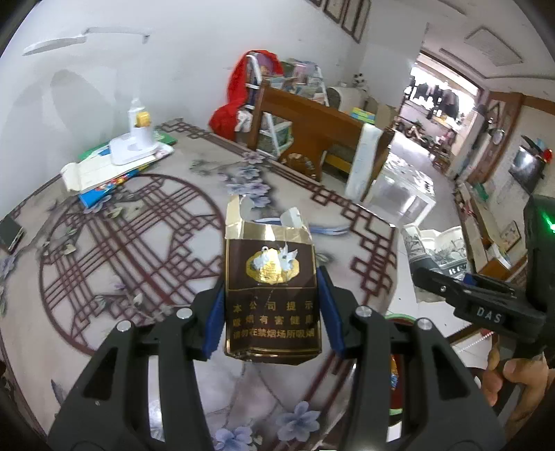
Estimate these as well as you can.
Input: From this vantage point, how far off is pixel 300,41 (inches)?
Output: around 44.4 in
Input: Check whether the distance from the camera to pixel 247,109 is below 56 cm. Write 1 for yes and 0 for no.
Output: 0
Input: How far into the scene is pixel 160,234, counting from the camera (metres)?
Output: around 0.358 m
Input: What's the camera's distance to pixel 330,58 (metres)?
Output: around 1.642 m
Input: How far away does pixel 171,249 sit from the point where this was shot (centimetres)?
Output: around 34.2 cm
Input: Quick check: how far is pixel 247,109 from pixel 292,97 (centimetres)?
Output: around 53.5 cm
